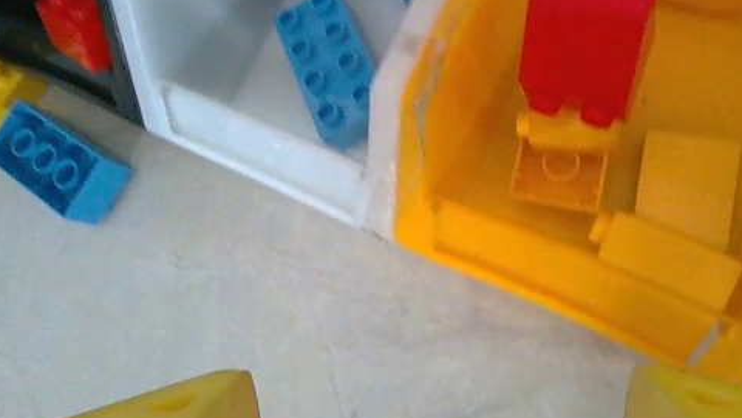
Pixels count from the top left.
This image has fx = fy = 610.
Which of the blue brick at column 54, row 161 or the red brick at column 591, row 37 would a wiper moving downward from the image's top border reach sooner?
the red brick

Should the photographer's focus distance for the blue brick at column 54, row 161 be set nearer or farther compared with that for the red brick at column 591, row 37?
farther

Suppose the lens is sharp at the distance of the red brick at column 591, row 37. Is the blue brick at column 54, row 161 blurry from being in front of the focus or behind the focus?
behind the focus

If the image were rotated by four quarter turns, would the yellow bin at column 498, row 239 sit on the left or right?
right

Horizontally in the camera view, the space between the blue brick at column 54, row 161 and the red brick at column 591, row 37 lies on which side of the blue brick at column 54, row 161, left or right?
right

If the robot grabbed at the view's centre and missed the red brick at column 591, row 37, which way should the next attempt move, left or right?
right

